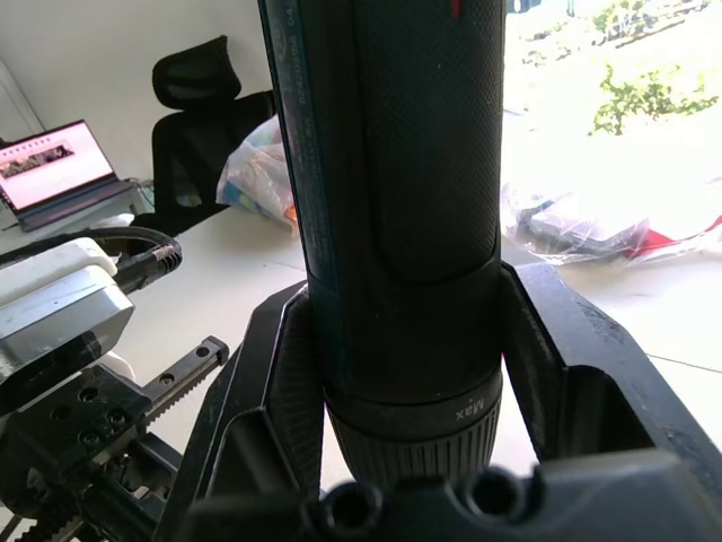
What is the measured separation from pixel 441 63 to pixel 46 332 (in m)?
0.115

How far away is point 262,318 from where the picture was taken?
81mm

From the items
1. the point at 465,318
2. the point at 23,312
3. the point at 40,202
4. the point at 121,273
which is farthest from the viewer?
the point at 40,202

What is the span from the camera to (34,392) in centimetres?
12.8

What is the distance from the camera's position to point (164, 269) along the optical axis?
164 mm

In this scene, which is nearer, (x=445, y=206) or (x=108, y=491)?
(x=445, y=206)

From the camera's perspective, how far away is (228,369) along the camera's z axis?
0.070 meters

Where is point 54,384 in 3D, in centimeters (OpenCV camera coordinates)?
(-9.3, 3.5, 13.2)

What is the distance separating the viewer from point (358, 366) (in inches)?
3.13

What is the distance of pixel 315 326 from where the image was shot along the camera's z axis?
0.084m

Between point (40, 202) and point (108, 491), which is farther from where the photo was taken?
point (40, 202)

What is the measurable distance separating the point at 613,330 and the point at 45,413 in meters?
0.161

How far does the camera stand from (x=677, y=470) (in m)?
0.046

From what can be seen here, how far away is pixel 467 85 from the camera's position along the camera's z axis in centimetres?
6.3

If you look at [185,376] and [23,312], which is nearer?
[23,312]

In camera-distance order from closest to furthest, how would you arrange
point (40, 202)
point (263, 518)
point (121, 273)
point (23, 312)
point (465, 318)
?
1. point (263, 518)
2. point (465, 318)
3. point (23, 312)
4. point (121, 273)
5. point (40, 202)

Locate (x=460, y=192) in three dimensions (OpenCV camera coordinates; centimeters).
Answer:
(1.5, -1.2, 6.8)

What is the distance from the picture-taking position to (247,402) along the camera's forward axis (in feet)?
0.205

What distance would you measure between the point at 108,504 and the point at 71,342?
5.2 cm

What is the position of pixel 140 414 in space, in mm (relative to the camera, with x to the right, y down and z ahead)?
(-80, 53, 157)

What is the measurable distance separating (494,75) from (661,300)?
0.348 m

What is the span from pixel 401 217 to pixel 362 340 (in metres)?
0.023

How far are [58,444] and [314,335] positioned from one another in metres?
0.105
